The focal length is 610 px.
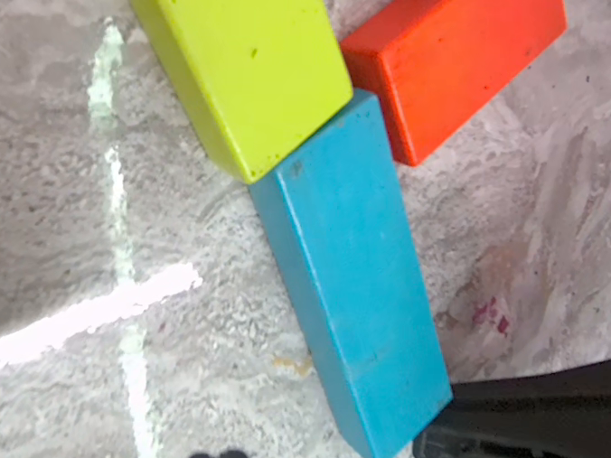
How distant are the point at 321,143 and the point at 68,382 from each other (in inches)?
2.66

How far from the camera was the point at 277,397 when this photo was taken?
0.161 meters

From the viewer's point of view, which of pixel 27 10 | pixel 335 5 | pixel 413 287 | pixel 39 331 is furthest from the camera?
pixel 413 287

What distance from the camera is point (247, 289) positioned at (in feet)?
0.470

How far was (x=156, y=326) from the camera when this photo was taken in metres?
0.130

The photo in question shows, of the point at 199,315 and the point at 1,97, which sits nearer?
the point at 1,97

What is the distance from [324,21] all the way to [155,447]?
0.094m

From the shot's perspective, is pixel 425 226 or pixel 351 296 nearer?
pixel 351 296

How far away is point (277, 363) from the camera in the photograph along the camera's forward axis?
15.7cm

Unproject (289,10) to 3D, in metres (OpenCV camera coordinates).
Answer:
(-0.003, -0.038, 0.109)

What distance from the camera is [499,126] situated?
0.601 feet

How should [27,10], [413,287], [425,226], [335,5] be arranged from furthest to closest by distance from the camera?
1. [425,226]
2. [413,287]
3. [335,5]
4. [27,10]

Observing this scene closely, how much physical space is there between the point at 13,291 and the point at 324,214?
6.3cm

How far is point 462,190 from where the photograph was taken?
182mm

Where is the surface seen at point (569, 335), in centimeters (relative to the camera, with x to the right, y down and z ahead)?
(9.3, 3.4, 24.6)

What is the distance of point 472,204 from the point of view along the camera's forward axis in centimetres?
18.7

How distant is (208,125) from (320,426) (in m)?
0.094

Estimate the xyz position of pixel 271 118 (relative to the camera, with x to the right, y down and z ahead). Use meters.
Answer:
(-0.007, -0.020, 0.113)

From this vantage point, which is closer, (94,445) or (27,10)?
(27,10)

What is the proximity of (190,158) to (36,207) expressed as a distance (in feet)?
0.105

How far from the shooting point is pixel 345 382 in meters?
0.153

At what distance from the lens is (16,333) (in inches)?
4.37

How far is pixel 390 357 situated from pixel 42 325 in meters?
0.083
